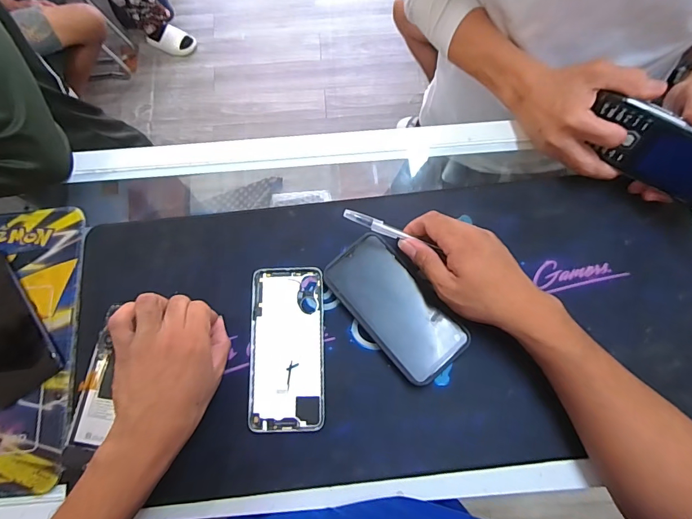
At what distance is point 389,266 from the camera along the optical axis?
0.437 m

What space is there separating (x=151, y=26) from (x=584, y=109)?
1963 mm

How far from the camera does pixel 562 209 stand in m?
0.467

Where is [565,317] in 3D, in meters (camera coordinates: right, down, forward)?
(0.205, 0.054, 0.376)

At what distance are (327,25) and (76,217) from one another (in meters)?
1.763

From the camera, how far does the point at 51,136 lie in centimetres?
44.9

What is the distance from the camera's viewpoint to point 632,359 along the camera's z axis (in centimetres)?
41.5

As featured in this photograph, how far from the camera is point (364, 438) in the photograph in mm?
398

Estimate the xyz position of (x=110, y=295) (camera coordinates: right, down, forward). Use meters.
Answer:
(-0.256, 0.039, 0.436)

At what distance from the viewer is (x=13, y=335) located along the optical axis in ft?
1.378

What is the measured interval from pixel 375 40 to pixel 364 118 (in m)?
0.372

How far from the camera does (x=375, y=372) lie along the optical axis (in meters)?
0.416

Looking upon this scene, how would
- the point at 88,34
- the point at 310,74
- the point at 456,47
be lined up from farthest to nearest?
1. the point at 310,74
2. the point at 88,34
3. the point at 456,47

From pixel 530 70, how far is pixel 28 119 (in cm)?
54.4

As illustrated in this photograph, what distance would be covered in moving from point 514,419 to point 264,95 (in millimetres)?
1778

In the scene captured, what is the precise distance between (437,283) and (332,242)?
12.8 centimetres

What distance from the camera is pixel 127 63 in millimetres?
1830

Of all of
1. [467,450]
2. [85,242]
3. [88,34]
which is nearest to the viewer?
[467,450]

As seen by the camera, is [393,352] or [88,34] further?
[88,34]

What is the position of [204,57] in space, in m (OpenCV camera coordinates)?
(-0.663, -0.949, 1.885)

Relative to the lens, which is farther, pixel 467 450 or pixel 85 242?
pixel 85 242

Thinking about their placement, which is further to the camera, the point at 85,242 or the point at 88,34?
the point at 88,34

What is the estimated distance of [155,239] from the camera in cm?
45.1
